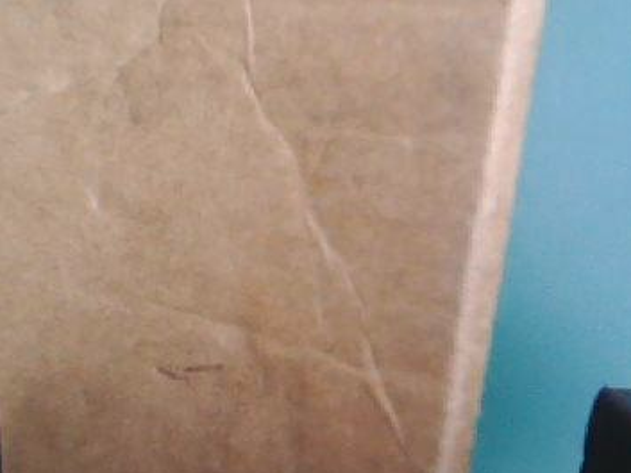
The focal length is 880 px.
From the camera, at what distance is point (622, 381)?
209 millimetres

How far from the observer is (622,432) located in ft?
0.36

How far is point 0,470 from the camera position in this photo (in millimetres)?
121

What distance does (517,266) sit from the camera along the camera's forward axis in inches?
8.40

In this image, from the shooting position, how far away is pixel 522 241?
21.3 cm

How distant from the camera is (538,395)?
211 millimetres

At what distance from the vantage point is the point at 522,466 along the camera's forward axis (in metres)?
0.21
